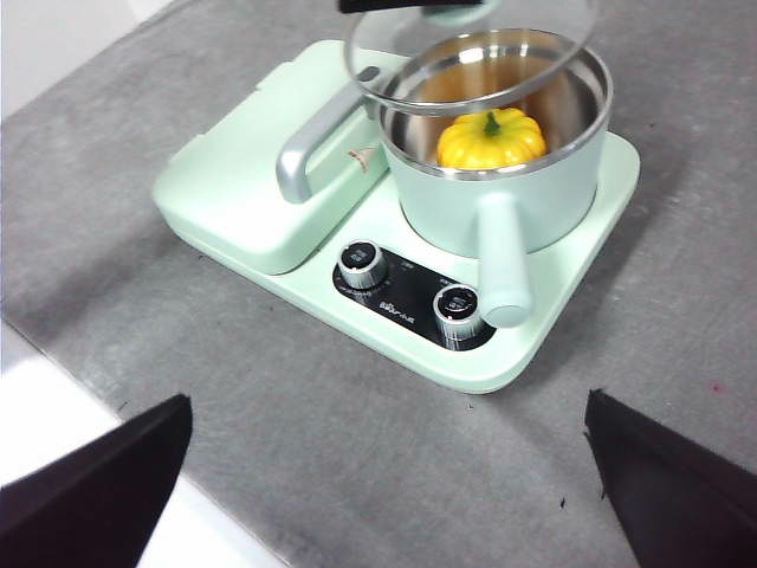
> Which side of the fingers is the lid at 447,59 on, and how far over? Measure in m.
Something like 0.044 metres to the right.
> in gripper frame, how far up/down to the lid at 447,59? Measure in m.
It's 0.082 metres up.
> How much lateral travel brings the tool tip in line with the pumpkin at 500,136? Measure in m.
My estimate is 0.082 metres to the right.
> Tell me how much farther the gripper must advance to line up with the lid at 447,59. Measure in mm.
Approx. 324 millimetres.
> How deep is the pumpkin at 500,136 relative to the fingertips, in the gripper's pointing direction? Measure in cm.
Looks like 29.5 centimetres.
